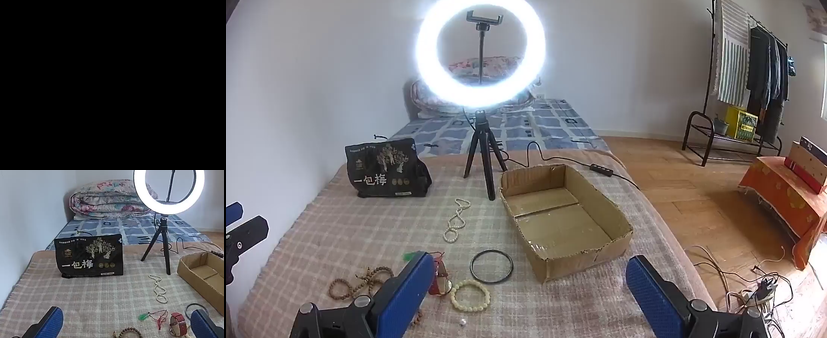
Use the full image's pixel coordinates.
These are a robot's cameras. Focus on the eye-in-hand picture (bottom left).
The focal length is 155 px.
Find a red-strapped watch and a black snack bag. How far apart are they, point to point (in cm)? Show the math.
Red-strapped watch: pixel (177, 323), depth ≈ 31.7 cm
Black snack bag: pixel (89, 258), depth ≈ 52.2 cm
Offset across the image ≈ 28.7 cm
Depth offset = 52.2 − 31.7 = 20.5 cm
Straight-line distance = √(offset across the image² + depth offset²) = √(28.7² + 20.5²) = 35.3 cm
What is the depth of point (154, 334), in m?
0.34
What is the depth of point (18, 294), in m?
0.44
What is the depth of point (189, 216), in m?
1.83
